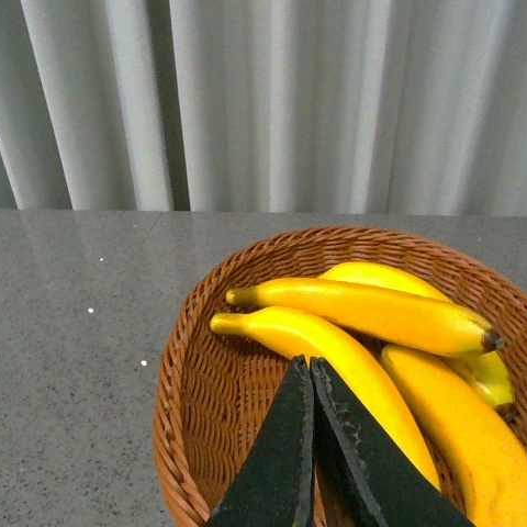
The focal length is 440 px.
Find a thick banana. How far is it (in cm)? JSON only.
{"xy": [436, 326], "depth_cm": 26.5}
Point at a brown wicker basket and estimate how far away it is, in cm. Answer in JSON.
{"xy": [219, 381], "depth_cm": 30.4}
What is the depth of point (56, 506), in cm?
25.4
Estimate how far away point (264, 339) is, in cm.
32.2
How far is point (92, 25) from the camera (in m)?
0.545
